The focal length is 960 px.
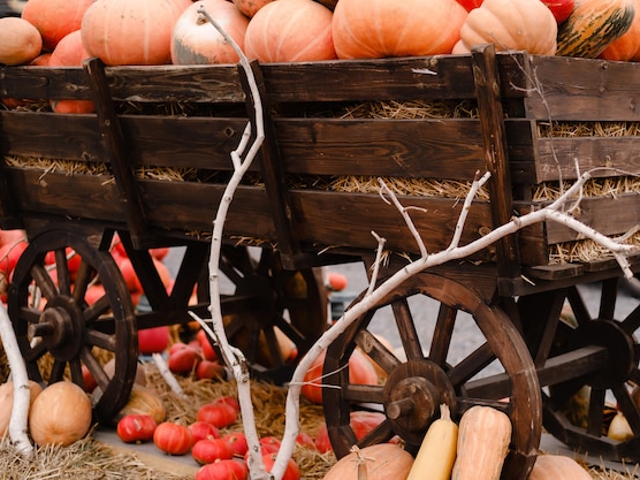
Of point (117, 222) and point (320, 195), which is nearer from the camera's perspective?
point (320, 195)

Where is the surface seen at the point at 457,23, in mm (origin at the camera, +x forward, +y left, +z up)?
(2860, -411, 646)

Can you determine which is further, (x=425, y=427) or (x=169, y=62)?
(x=169, y=62)

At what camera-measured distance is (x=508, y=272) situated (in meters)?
2.70

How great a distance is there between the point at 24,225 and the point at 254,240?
57.6 inches

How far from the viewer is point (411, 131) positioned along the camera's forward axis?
2.77 m

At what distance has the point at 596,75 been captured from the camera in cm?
278

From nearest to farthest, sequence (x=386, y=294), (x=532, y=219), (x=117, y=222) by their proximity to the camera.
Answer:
(x=532, y=219) < (x=386, y=294) < (x=117, y=222)

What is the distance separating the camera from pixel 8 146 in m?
4.21

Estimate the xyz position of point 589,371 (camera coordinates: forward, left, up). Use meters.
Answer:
(3.68, -1.04, -0.51)

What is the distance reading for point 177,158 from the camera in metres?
3.50

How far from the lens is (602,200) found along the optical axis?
2834mm

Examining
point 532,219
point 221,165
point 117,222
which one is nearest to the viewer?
point 532,219

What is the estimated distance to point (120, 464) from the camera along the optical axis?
3742 millimetres

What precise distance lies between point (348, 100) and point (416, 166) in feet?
1.02

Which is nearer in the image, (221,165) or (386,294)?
(386,294)

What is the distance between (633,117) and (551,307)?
0.73 m

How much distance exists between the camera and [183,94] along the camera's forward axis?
3.35 metres

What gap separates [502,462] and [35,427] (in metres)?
2.06

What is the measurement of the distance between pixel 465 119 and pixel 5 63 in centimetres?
228

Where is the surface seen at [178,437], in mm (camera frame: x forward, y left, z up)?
(3762, 552, -775)

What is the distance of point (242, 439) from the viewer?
3800 millimetres

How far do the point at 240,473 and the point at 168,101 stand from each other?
1.35 meters
